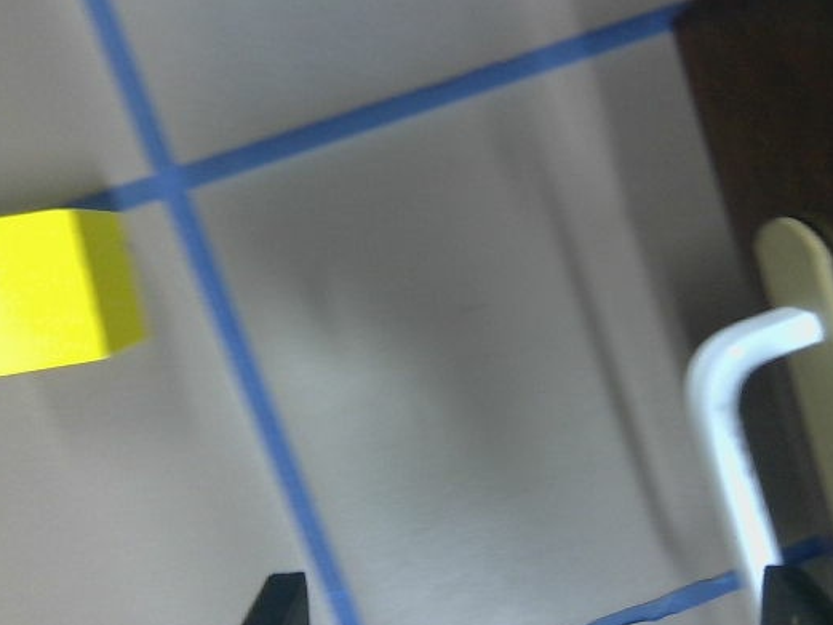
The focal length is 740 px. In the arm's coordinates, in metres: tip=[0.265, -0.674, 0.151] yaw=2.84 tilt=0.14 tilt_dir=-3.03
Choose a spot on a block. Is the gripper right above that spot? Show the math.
Block: pixel (47, 293)
Where the gripper would land: (458, 435)
Gap right in the image ≈ -0.139 m
Gap up in the image ≈ 0.064 m
Image right, in the arm's axes = (cos(yaw), sin(yaw)) = (cos(2.84), sin(2.84)) = (-0.955, 0.297)
Image up, in the arm's axes = (-sin(yaw), cos(yaw)) = (-0.297, -0.955)
Move = gap right × image right + gap up × image up = -0.139 × (-0.955, 0.297) + 0.064 × (-0.297, -0.955) = (0.114, -0.102) m
Goal = tip + move = (0.265, -0.674) + (0.114, -0.102) = (0.379, -0.776) m
Length of the move = √(0.114² + (-0.102)²) = 0.153 m
Lined up (within 0.02 m)? 0.153 ≥ 0.02, so no
